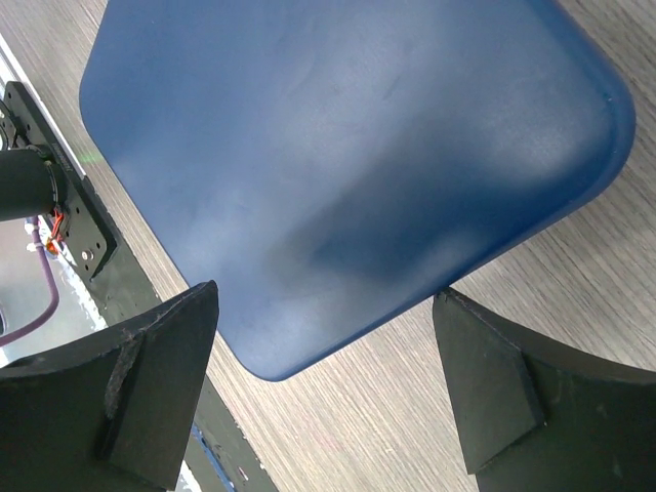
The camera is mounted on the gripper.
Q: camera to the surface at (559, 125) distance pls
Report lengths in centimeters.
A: about 9.9 cm
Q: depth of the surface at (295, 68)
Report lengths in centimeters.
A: about 13.6 cm
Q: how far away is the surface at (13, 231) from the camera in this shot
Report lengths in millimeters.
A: about 484 mm
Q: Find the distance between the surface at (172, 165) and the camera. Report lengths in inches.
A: about 7.1 in
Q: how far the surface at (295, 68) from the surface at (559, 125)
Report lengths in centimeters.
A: about 8.4 cm
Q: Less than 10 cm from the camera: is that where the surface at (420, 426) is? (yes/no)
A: no
